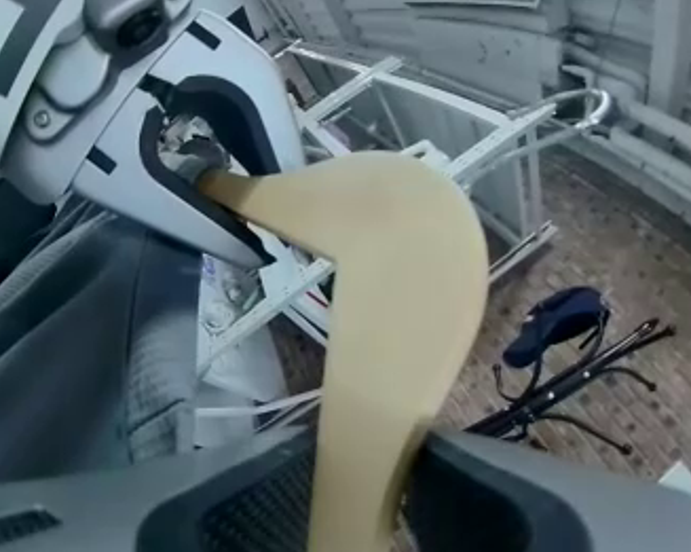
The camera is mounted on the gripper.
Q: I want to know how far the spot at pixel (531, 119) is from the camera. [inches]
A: In camera coordinates, the spot at pixel (531, 119) has a depth of 29.8 in.
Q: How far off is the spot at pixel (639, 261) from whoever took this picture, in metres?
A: Measured from the camera, the spot at pixel (639, 261) is 1.004 m away.
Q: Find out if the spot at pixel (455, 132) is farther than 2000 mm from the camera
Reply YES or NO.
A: NO.
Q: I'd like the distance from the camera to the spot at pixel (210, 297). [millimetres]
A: In this image, the depth of the spot at pixel (210, 297) is roughly 1296 mm.
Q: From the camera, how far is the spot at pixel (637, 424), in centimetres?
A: From the lens, the spot at pixel (637, 424) is about 77.0 cm away.
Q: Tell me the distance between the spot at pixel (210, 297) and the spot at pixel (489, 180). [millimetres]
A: The segment joining the spot at pixel (210, 297) and the spot at pixel (489, 180) has a length of 1245 mm.
